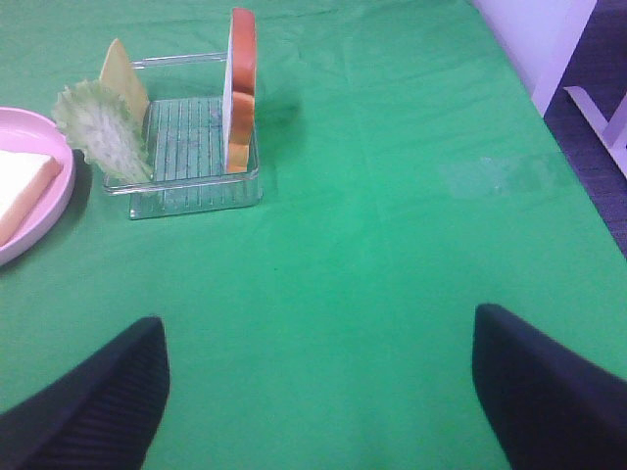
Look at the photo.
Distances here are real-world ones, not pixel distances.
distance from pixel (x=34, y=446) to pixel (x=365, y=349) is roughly 32 centimetres
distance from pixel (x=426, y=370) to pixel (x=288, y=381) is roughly 10 centimetres
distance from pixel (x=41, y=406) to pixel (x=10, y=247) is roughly 38 centimetres
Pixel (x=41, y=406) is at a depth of 8 centimetres.
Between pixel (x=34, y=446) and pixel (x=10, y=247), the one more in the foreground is pixel (x=34, y=446).
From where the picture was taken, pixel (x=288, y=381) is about 35 centimetres away.
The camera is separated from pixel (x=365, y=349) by 37 centimetres.
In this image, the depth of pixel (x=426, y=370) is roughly 36 centimetres.
